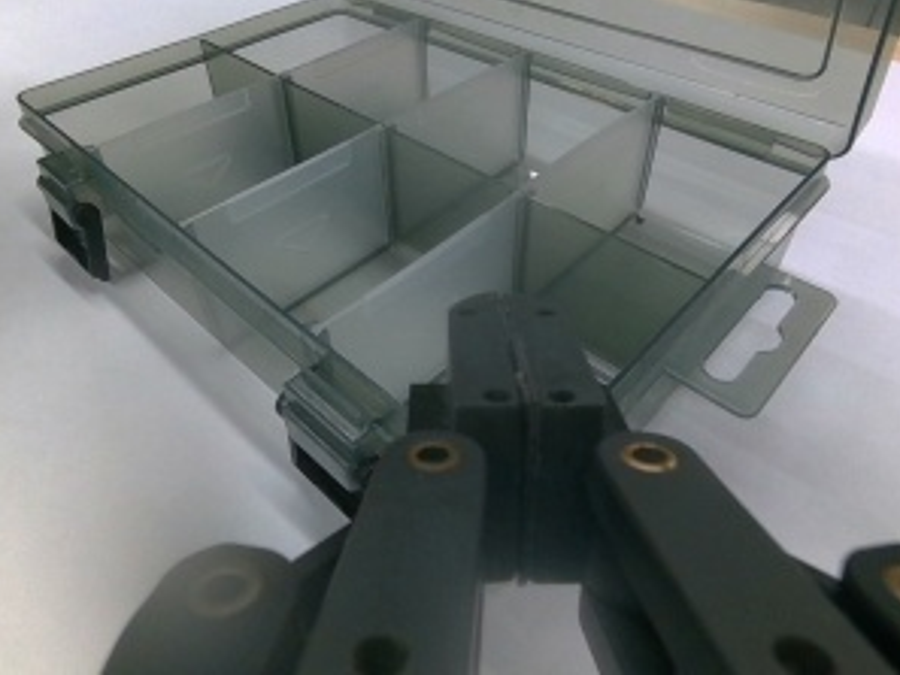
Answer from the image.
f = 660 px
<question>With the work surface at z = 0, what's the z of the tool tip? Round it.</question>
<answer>I'd estimate 0.05 m.</answer>
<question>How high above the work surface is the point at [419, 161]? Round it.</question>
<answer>Its height is 0.04 m.</answer>
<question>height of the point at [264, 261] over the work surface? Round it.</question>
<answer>It's 0.02 m up.</answer>
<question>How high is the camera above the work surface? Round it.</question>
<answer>The camera is at 0.13 m.</answer>
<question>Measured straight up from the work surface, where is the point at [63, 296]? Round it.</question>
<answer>Its height is 0.00 m.</answer>
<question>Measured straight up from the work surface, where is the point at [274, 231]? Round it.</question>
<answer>Its height is 0.03 m.</answer>
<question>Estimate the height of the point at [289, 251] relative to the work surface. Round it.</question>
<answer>It's 0.02 m up.</answer>
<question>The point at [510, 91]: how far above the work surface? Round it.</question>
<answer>It's 0.03 m up.</answer>
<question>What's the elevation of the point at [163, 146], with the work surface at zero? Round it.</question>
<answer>It's 0.03 m up.</answer>
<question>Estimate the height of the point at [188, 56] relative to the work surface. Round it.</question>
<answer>It's 0.04 m up.</answer>
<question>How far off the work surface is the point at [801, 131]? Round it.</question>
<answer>It's 0.05 m up.</answer>
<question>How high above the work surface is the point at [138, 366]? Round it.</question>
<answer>Its height is 0.00 m.</answer>
